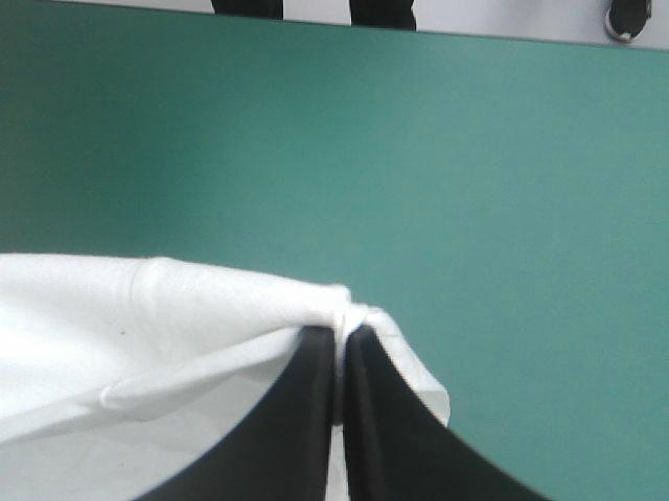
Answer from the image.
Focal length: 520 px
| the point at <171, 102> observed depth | 0.410 m |
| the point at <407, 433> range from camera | 0.076 m |
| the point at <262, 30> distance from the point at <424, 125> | 0.162 m |
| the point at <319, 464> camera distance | 0.067 m |
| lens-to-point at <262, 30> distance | 0.441 m |
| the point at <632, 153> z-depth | 0.399 m |
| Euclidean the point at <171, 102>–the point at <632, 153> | 0.359 m |
